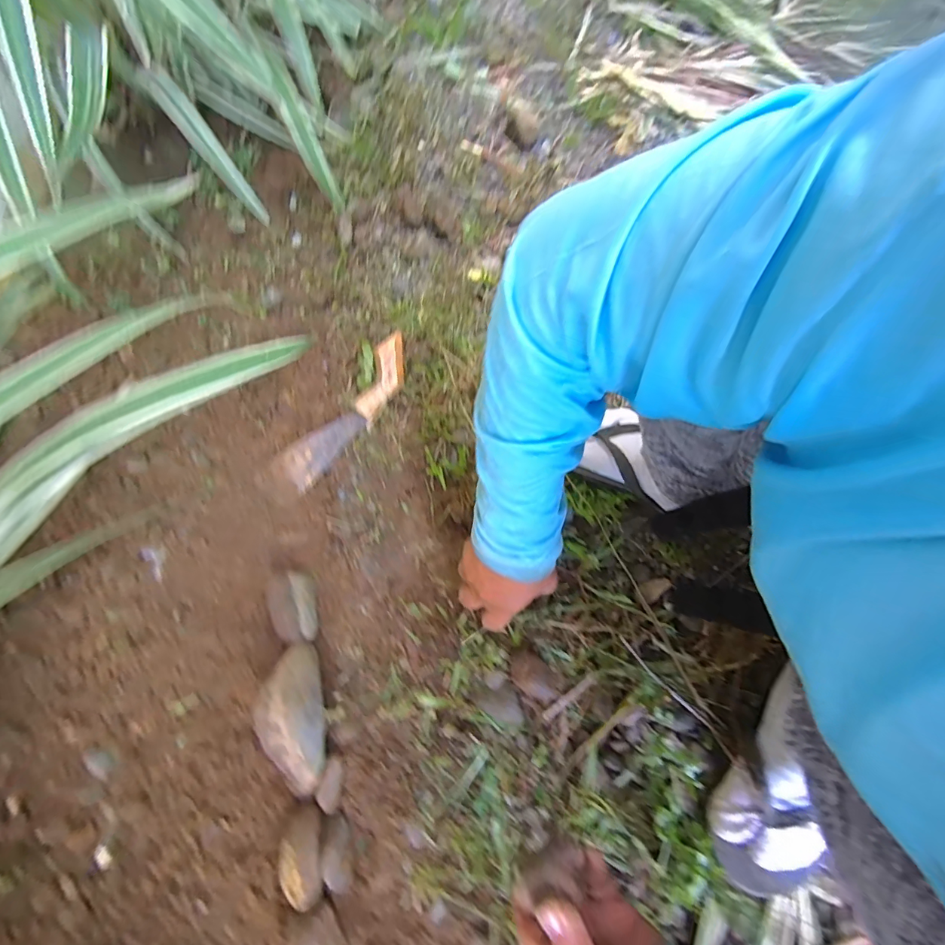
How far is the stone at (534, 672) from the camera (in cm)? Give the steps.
Opposite edges: (511, 654), (555, 699)
Real size ≈ 6.9 cm
Size in the image = √((555 − 511)² + (699 − 654)²) = 63 px
Focal length ≈ 430 px
Depth = focal length × real size ÷ size in the image = 430 × 6.9 ÷ 63 = 47.1 cm
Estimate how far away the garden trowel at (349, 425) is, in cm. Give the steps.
Opposite edges: (403, 343), (280, 482)
Real size ≈ 25.3 cm
Size in the image = √((403 − 280)² + (482 − 343)²) = 186 px
Depth = focal length × real size ÷ size in the image = 430 × 25.3 ÷ 186 = 58.5 cm
